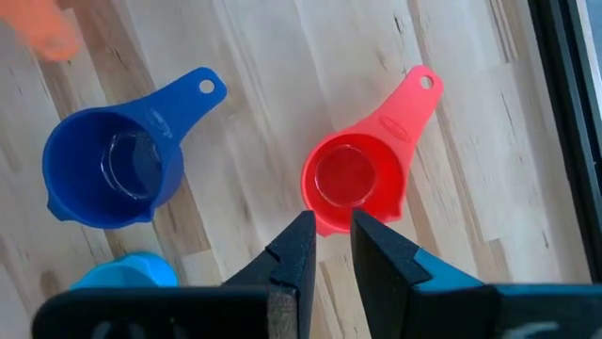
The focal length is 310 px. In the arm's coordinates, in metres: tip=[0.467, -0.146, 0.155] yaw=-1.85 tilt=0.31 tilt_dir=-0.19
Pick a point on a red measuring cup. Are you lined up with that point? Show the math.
Red measuring cup: at (356, 169)
Spot straight below the gripper: (324, 182)
Gap right in the picture ≈ 0.027 m
Gap up in the picture ≈ 0.012 m
Picture right, in the arm's axes = (cos(yaw), sin(yaw)) = (cos(-1.85), sin(-1.85)) = (-0.276, -0.961)
Picture up, in the arm's axes = (-sin(yaw), cos(yaw)) = (0.961, -0.276)
Move = gap right × picture right + gap up × picture up = 0.027 × (-0.276, -0.961) + 0.012 × (0.961, -0.276) = (0.004, -0.029) m
New position = tip + move = (0.467, -0.146) + (0.004, -0.029) = (0.471, -0.175) m
Length of the move = √(0.004² + (-0.029)²) = 0.029 m
Lined up (within 0.02 m)? 0.029 ≥ 0.02, so no
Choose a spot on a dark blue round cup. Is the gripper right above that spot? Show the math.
Dark blue round cup: at (114, 159)
Spot straight below the gripper: (324, 182)
Gap right in the picture ≈ -0.179 m
Gap up in the picture ≈ 0.019 m
Picture right, in the arm's axes = (cos(yaw), sin(yaw)) = (cos(-1.85), sin(-1.85)) = (-0.276, -0.961)
Picture up, in the arm's axes = (-sin(yaw), cos(yaw)) = (0.961, -0.276)
Move = gap right × picture right + gap up × picture up = -0.179 × (-0.276, -0.961) + 0.019 × (0.961, -0.276) = (0.068, 0.167) m
New position = tip + move = (0.467, -0.146) + (0.068, 0.167) = (0.535, 0.021) m
Length of the move = √(0.068² + 0.167²) = 0.180 m
Lined up (within 0.02 m)? 0.180 ≥ 0.02, so no
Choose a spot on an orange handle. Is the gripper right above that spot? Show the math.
Orange handle: at (34, 15)
Spot straight below the gripper: (324, 182)
Gap right in the picture ≈ -0.242 m
Gap up in the picture ≈ 0.139 m
Picture right, in the arm's axes = (cos(yaw), sin(yaw)) = (cos(-1.85), sin(-1.85)) = (-0.276, -0.961)
Picture up, in the arm's axes = (-sin(yaw), cos(yaw)) = (0.961, -0.276)
Move = gap right × picture right + gap up × picture up = -0.242 × (-0.276, -0.961) + 0.139 × (0.961, -0.276) = (0.200, 0.194) m
New position = tip + move = (0.467, -0.146) + (0.200, 0.194) = (0.667, 0.048) m
Length of the move = √(0.200² + 0.194²) = 0.279 m
Lined up (within 0.02 m)? 0.279 ≥ 0.02, so no
